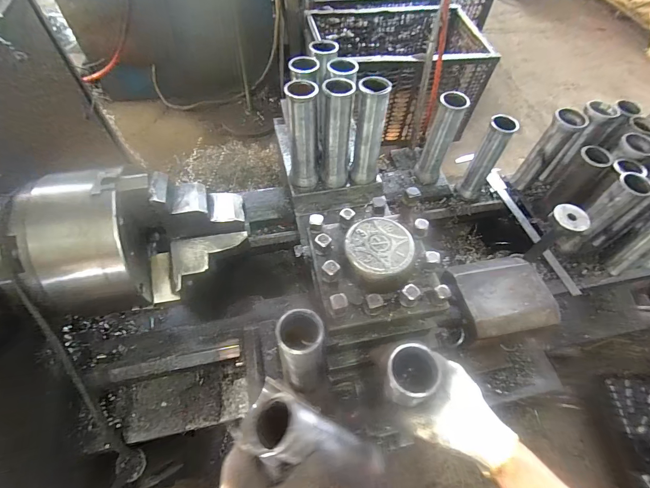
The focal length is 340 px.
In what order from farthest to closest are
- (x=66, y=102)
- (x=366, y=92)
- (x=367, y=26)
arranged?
1. (x=367, y=26)
2. (x=66, y=102)
3. (x=366, y=92)

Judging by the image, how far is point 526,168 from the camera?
73.6 cm

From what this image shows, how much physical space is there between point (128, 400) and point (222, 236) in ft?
1.139

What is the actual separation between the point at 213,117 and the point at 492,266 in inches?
83.50

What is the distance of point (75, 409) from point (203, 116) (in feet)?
6.616

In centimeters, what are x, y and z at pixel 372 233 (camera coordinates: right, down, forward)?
(5.8, -1.2, 40.7)

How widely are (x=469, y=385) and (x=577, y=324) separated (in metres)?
0.487

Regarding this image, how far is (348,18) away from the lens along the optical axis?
1.858m

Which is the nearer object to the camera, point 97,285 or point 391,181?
point 97,285

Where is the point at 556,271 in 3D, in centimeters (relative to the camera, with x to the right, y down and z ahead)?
(44.9, 5.3, 64.7)

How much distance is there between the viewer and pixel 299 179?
64.5 centimetres

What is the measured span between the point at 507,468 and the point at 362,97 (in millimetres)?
516

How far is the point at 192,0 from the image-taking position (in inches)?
79.17

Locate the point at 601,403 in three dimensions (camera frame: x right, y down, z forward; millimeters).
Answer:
(994, 574, 1185)

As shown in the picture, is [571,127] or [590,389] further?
[590,389]

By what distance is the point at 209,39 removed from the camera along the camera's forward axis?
215.0cm

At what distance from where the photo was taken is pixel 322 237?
1.345ft

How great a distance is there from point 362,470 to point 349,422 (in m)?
0.102

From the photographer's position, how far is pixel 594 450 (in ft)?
3.898

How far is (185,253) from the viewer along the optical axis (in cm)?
47.5

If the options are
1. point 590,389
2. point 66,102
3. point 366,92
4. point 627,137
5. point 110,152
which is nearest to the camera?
point 366,92

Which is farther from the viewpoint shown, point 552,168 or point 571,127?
point 552,168

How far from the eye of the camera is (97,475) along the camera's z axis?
563mm
